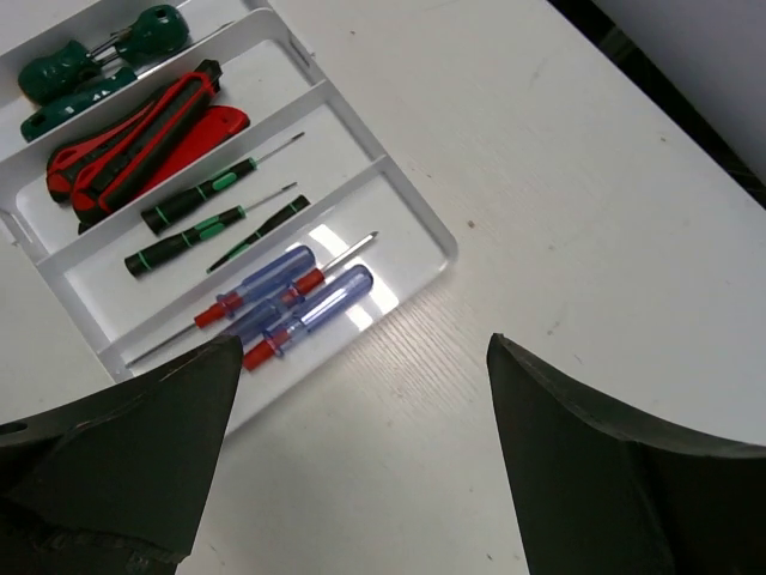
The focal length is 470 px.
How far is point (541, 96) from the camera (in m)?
0.430
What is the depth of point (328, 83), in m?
0.380
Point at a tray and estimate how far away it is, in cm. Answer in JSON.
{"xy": [360, 194], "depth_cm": 39.8}
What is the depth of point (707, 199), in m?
0.427
